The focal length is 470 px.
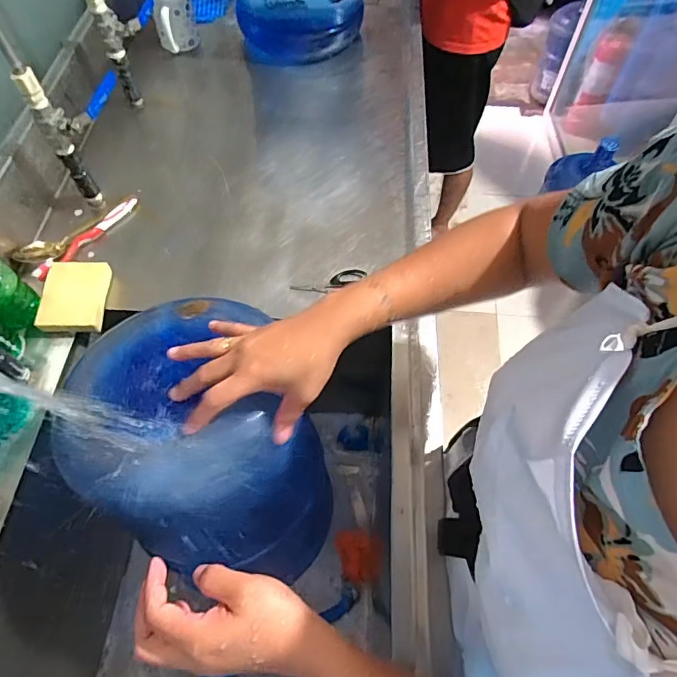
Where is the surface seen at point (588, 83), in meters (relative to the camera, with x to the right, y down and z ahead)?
(1.064, -1.088, 2.002)

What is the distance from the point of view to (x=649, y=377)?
0.232m

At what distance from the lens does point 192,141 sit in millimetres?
948

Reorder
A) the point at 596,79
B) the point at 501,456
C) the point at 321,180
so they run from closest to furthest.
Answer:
the point at 501,456 < the point at 321,180 < the point at 596,79

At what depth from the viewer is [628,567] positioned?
0.217 meters

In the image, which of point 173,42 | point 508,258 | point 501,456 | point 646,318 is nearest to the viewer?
point 646,318

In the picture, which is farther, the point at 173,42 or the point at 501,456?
the point at 173,42

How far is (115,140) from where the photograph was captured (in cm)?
86.0

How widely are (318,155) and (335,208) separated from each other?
0.123 m

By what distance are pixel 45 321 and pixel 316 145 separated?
1.680 feet

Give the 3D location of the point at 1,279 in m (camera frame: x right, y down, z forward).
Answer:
(-0.419, -0.074, 0.585)

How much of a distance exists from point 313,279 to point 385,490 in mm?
440

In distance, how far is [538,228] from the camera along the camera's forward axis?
424 mm

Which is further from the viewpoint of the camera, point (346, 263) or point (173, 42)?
point (173, 42)

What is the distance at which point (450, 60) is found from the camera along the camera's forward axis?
3.683 ft

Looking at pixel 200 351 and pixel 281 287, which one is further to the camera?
pixel 281 287

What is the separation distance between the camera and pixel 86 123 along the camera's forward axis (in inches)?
25.09

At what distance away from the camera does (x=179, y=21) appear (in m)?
0.902

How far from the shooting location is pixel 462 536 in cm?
40.3

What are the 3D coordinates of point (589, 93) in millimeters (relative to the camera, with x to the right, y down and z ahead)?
(1116, -1088, 2088)

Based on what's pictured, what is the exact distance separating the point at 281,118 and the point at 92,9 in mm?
330

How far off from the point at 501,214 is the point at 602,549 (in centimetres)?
30.9

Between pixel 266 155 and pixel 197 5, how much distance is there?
18.99 inches
